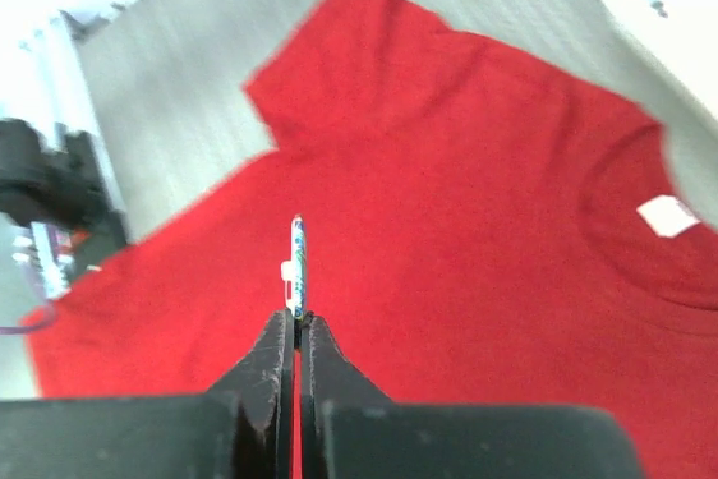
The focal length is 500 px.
How broad is the white neck label located at (664, 213), in metres? Answer in a sentence.
Answer:
For the white neck label located at (664, 213), the width is 0.028 m.
Pick the nearer of the T-shirt located at (466, 182) and the white neck label located at (664, 213). Answer in a sentence.
Answer:
Comparing the T-shirt located at (466, 182) and the white neck label located at (664, 213), the smaller distance from the camera belongs to the white neck label.
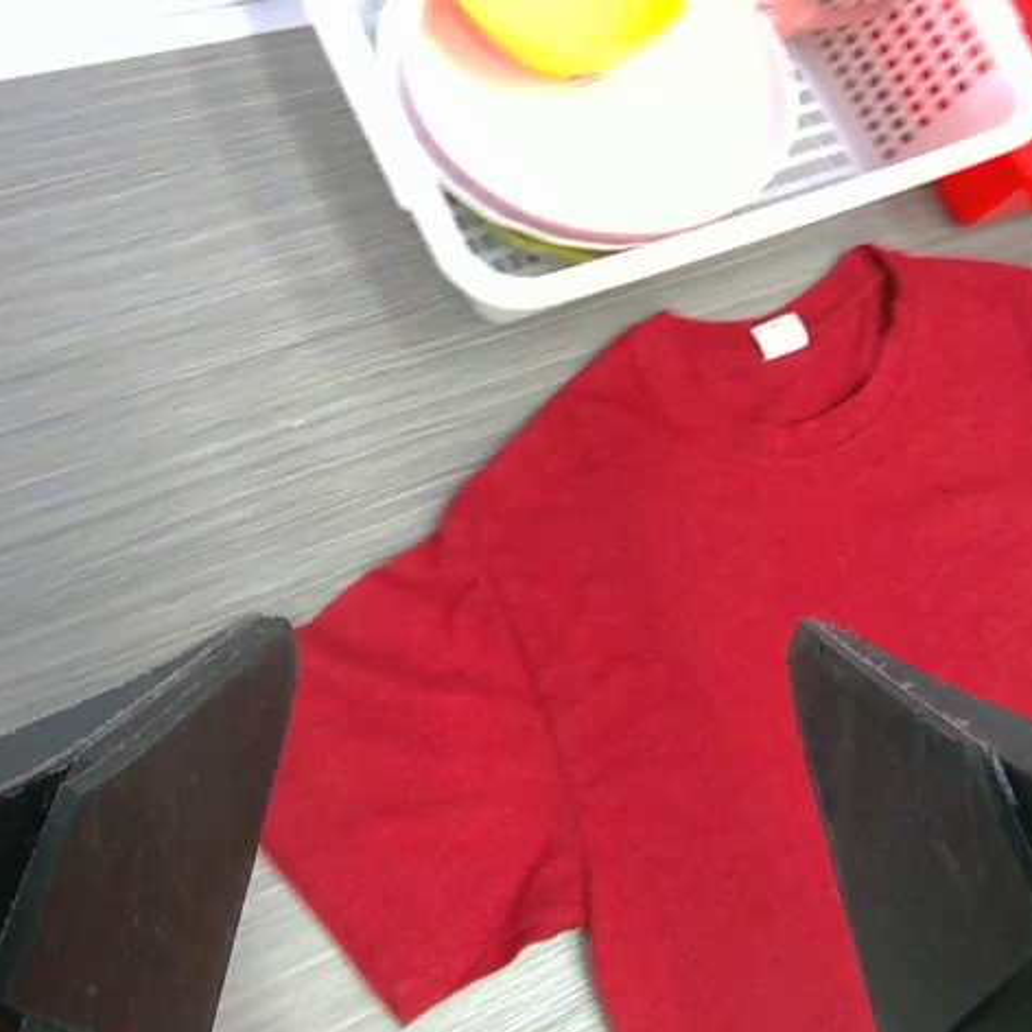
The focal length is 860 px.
How broad is the sleeve located at (418, 821), in metres? Answer in a sentence.
Answer:
For the sleeve located at (418, 821), the width is 0.138 m.
Pick the nearer of the white label located at (779, 337) and the sleeve located at (418, 821). Answer in a sentence.
Answer:
Comparing the white label located at (779, 337) and the sleeve located at (418, 821), the smaller distance from the camera belongs to the sleeve.
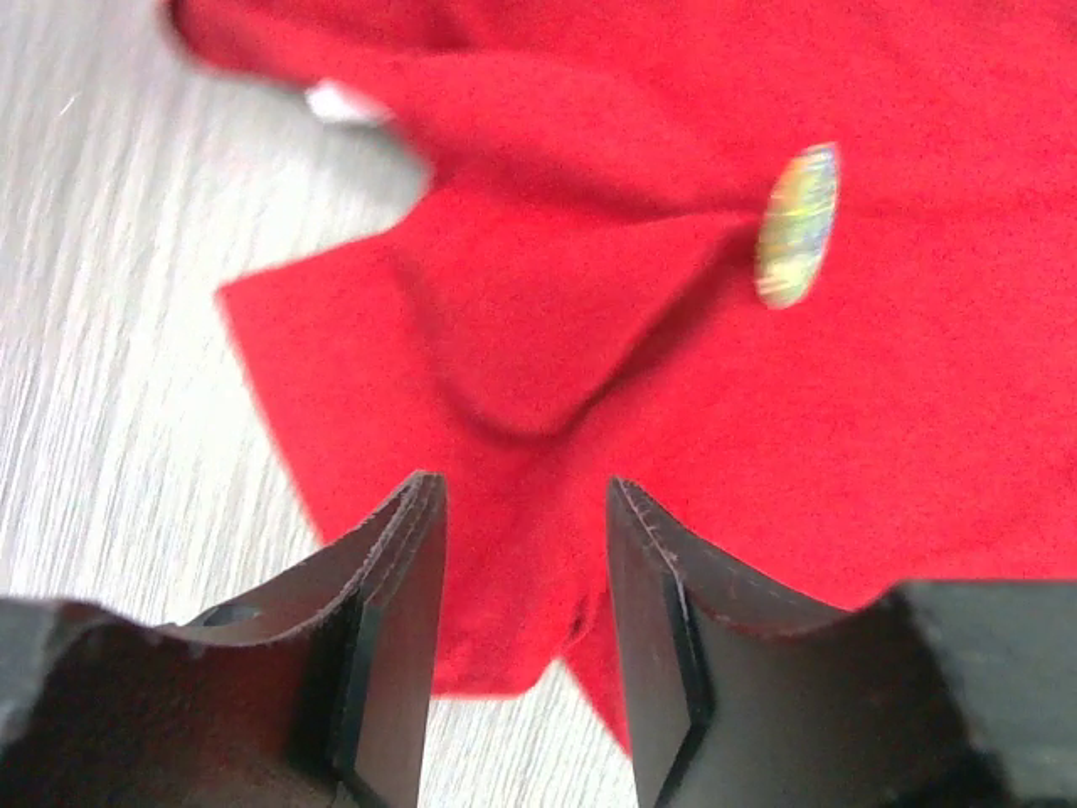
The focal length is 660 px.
How broad is the tiny pale grey-green round brooch located at (798, 219), in metres? Answer in a sentence.
Answer:
For the tiny pale grey-green round brooch located at (798, 219), the width is 0.024 m.
